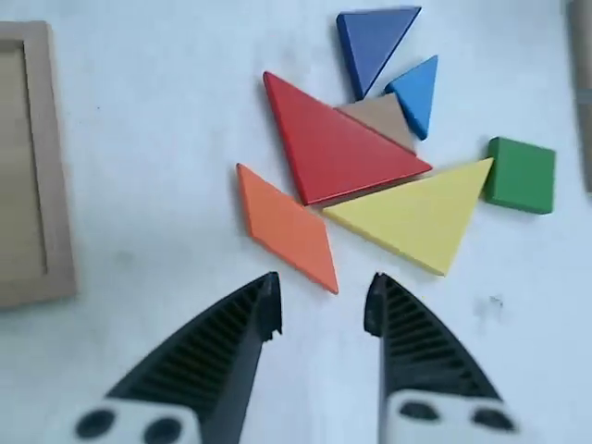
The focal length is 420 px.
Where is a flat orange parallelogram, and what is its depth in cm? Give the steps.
Pixel: (285, 225)
Edges: (270, 252), (302, 207)
Apparent size = sqrt((302 - 270)**2 + (252 - 207)**2) = 55 px
Physical size ~ 2.8 cm
Depth = focal length * physical size / apparent size = 420 * 2.8 / 55 = 21.4 cm
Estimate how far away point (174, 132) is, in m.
0.203
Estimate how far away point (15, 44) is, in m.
0.193
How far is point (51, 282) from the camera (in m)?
0.181
